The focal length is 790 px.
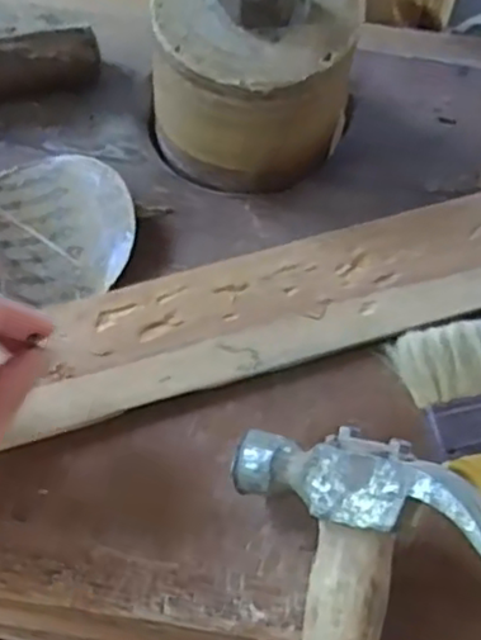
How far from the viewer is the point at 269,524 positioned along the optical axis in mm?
345

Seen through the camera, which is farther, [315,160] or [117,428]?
[315,160]

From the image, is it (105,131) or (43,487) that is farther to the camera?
(105,131)

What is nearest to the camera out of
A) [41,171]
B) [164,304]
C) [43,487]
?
[43,487]

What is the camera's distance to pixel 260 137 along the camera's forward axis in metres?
0.395

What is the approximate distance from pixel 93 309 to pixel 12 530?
0.113 m

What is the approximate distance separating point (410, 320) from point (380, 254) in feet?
0.126

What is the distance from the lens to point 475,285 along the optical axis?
0.408 metres

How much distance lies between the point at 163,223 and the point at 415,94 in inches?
6.59

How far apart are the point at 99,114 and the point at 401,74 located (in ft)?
0.576

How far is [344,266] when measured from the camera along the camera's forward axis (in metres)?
0.404

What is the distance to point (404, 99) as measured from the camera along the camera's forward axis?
470 mm

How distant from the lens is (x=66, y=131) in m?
0.446

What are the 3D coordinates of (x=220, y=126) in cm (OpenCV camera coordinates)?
(-1.0, -9.3, 39.3)

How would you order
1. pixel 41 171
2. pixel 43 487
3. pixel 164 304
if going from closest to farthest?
pixel 43 487
pixel 164 304
pixel 41 171

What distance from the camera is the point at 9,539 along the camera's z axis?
0.334 meters

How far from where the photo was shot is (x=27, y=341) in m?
0.326

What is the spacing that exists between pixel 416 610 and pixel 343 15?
0.278 meters

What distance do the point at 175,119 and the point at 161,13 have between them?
0.166 ft

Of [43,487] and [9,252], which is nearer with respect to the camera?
[43,487]

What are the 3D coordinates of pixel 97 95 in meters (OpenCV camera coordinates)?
(-0.081, -0.126, 0.454)

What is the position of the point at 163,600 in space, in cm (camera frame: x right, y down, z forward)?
(-3.3, 12.0, 32.7)

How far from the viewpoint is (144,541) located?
338mm
